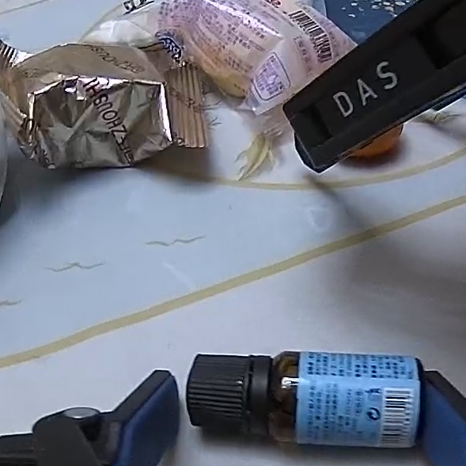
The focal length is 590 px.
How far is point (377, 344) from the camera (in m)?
0.18
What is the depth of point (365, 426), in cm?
13.7
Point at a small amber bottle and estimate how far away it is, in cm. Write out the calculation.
Location: (322, 398)
Edges: (185, 391), (420, 402)
Size in the image = √((420 - 185)² + (402 - 391)²) = 235 px
Actual size ≈ 5.7 cm
Distance from the camera = focal length × actual size / size in the image = 590 × 5.7 / 235 = 14.3 cm
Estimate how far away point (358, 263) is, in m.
0.20
